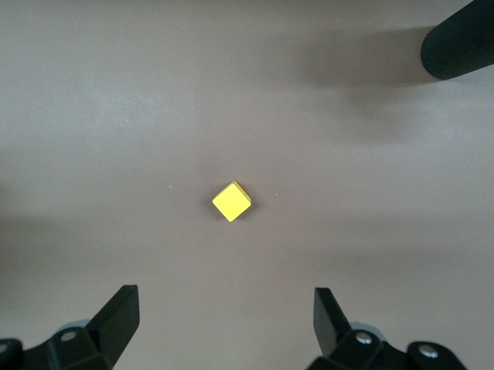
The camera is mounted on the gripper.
Is the width of the yellow block above 0.03 meters?

yes

